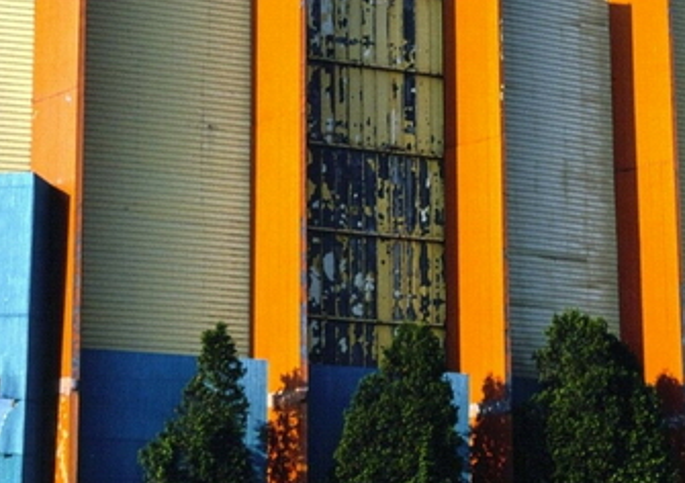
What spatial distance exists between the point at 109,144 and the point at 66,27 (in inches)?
106

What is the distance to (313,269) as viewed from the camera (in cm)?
4450

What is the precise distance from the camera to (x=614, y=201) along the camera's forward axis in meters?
48.3

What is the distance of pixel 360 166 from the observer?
45.8 meters

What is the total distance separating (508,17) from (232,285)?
10.0m

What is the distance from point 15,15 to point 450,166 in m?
10.7

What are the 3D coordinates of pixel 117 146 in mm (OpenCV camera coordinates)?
(-4958, -2100, 43249)

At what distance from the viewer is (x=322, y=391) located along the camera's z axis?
43820mm

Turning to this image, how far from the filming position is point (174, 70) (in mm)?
44342

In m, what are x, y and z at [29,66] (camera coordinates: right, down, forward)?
(-6.91, -3.87, 43.47)

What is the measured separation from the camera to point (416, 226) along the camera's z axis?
151 ft

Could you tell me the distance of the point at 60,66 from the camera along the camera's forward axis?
42482mm

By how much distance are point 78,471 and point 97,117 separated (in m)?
7.89

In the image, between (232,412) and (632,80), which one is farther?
(632,80)

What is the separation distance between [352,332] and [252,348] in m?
2.57

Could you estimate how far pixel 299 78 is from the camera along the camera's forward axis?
143 feet

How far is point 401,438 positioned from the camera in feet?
136

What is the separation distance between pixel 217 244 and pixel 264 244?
1.05 m

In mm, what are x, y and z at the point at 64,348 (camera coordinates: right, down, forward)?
(-5835, 2258, 41219)
